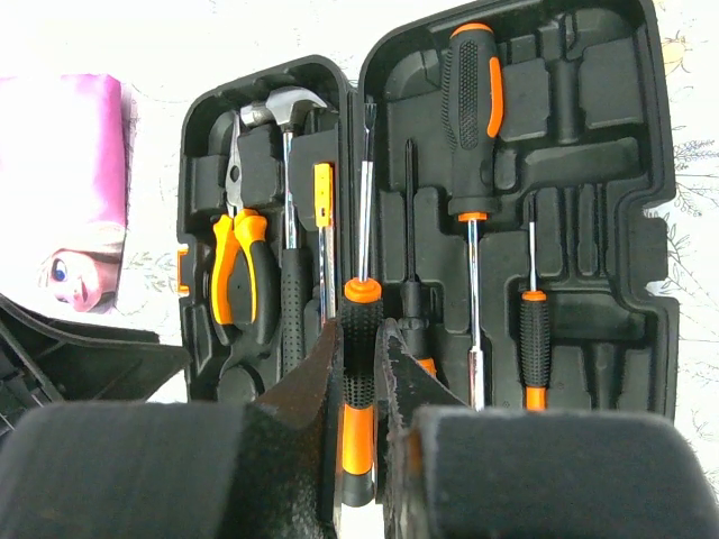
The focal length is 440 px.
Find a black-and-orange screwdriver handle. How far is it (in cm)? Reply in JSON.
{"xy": [473, 98], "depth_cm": 21.7}
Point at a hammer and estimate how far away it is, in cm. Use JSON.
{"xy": [288, 103], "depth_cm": 29.0}
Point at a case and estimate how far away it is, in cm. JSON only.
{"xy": [585, 137], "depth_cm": 20.7}
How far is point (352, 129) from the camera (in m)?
0.26
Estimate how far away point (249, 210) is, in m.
0.31
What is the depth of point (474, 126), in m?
0.22
